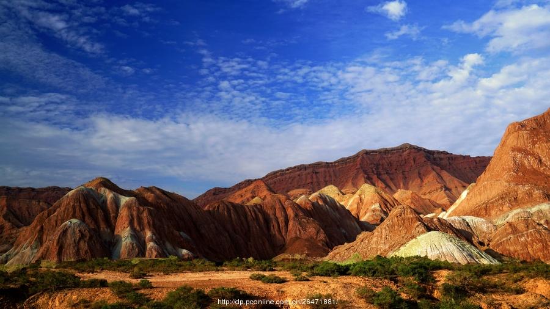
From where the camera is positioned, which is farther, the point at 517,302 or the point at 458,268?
the point at 458,268

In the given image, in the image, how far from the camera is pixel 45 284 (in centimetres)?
1925

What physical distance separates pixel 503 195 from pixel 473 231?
15286mm

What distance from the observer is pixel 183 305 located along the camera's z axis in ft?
57.0

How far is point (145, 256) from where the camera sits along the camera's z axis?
174 feet

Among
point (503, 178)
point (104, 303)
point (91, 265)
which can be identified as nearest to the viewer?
point (104, 303)

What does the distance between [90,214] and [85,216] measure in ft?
2.74

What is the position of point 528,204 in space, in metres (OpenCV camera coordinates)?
(41.88, 8.21, 68.00)

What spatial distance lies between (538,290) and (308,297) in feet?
40.7

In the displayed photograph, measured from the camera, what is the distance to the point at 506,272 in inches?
979

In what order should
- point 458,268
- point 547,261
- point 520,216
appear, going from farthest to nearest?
point 520,216 > point 547,261 > point 458,268

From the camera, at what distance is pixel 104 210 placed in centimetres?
6016

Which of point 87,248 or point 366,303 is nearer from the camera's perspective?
point 366,303

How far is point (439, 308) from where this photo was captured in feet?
62.8

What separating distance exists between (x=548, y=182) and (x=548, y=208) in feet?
36.7

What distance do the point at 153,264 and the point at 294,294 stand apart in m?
15.2

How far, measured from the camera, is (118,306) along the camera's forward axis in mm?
17312

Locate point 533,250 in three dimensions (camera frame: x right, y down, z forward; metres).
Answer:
(32.70, 12.08, 52.09)

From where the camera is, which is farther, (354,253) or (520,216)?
(520,216)

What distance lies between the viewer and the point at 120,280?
73.5 feet

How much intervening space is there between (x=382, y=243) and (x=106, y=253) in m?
34.8

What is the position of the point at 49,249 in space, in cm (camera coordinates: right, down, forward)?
(-2729, 1152, 4997)

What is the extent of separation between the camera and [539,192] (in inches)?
2707
